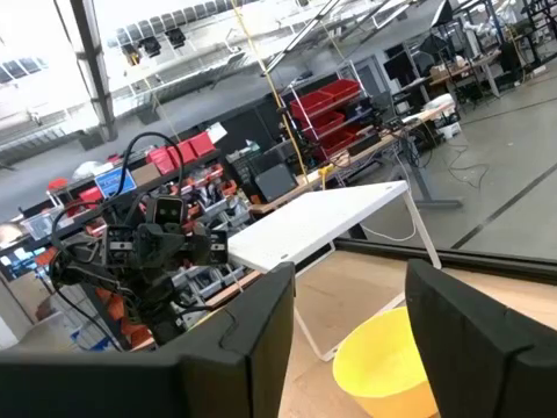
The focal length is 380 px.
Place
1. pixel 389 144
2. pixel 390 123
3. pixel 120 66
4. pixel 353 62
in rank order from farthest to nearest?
pixel 353 62 > pixel 120 66 > pixel 390 123 > pixel 389 144

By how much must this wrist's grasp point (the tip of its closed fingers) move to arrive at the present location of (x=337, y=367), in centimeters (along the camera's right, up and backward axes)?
(3.6, -13.0, -24.1)

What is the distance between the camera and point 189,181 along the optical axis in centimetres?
242.8

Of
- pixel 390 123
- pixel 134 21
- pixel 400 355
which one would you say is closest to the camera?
pixel 400 355

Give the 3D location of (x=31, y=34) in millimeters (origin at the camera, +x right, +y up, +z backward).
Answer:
(-2010, 1431, -3243)

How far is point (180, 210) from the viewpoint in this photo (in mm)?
589

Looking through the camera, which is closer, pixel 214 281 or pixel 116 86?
pixel 214 281

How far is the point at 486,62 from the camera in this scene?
4383 millimetres

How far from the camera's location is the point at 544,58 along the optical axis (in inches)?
175.92

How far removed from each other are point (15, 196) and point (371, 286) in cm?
489.7

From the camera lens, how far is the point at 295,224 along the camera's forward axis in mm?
559

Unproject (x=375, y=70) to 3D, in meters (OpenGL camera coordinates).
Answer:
(1.166, 1.661, -4.415)

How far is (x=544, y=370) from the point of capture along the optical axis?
48mm

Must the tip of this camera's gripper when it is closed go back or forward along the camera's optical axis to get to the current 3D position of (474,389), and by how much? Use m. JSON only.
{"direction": "back", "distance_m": 0.042}

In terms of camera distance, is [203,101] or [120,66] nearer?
[120,66]

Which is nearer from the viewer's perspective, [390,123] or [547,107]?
[390,123]

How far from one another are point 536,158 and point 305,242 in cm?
345.4

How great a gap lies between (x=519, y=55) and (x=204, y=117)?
3.993 m

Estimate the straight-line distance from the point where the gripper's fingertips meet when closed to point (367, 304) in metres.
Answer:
0.440

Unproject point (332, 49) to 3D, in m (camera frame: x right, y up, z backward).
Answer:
(0.671, 1.961, -4.576)

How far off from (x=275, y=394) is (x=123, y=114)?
4.638 m

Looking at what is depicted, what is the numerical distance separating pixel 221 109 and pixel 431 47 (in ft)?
8.744

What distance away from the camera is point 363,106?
3.740 m

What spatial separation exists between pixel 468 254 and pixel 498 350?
18.49 inches

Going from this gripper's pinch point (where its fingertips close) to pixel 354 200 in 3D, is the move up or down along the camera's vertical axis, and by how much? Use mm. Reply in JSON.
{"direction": "up", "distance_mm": 31}

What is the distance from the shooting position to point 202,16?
3.824 meters

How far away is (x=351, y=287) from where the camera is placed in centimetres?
59.6
